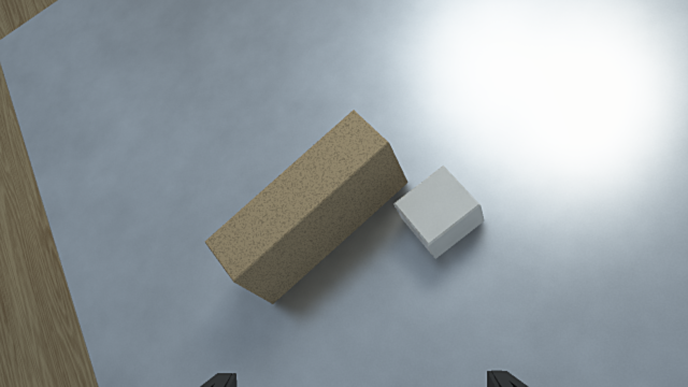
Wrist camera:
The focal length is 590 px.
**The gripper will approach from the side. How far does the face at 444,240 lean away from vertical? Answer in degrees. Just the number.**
1

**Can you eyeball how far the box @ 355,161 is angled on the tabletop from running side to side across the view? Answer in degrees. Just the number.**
39

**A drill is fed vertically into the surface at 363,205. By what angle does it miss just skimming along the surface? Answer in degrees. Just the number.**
0

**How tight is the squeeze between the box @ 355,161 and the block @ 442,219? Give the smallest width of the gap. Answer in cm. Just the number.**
1.8

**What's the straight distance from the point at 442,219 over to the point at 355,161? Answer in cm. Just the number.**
6.7

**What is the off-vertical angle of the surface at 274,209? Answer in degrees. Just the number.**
90

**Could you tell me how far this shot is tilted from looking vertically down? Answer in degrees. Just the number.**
29

